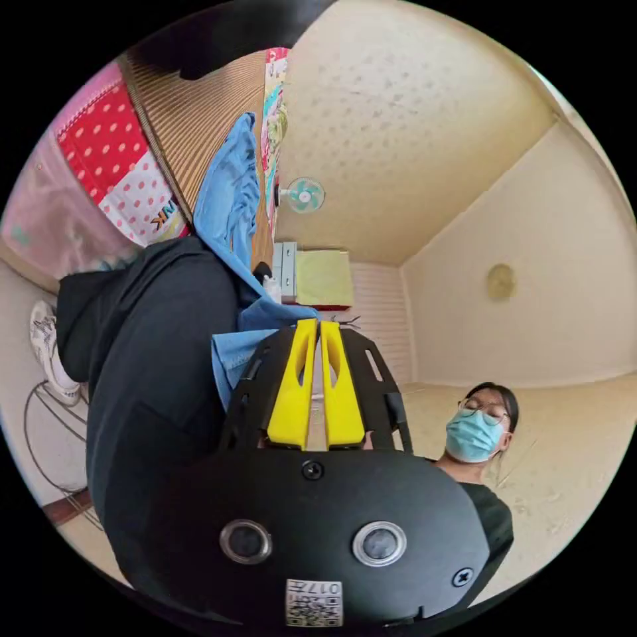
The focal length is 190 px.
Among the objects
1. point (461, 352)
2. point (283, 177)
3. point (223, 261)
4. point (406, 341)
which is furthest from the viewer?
point (406, 341)

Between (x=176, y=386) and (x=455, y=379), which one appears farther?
(x=455, y=379)

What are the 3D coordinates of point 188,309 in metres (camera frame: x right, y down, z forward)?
(-0.205, -0.025, 0.243)

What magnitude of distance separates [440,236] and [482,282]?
122.0cm

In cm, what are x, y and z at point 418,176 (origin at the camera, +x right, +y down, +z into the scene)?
(120.5, -187.0, 171.5)

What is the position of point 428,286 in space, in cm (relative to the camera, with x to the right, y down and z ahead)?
(211.4, -77.2, 331.9)

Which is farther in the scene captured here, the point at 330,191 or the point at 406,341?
the point at 406,341

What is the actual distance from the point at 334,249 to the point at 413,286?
6.307 ft

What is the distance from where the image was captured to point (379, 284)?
3984 mm

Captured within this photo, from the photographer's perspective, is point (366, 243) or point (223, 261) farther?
point (366, 243)

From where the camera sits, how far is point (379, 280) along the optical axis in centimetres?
400.3

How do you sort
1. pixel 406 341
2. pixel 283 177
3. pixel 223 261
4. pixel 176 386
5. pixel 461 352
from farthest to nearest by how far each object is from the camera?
pixel 406 341, pixel 461 352, pixel 283 177, pixel 223 261, pixel 176 386

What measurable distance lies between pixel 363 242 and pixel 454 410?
3067 millimetres

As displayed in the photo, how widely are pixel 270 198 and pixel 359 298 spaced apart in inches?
107.82

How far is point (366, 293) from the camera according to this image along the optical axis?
3.867 metres

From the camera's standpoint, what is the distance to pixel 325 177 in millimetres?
1852

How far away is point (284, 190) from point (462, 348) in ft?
11.246

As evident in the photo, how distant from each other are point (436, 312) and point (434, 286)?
0.480m

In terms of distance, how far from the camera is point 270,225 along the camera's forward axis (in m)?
1.583

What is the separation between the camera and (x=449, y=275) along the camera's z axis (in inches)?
107.53

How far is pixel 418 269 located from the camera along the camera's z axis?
11.713ft

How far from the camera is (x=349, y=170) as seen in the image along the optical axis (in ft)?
5.756

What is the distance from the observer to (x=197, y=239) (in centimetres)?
30.8
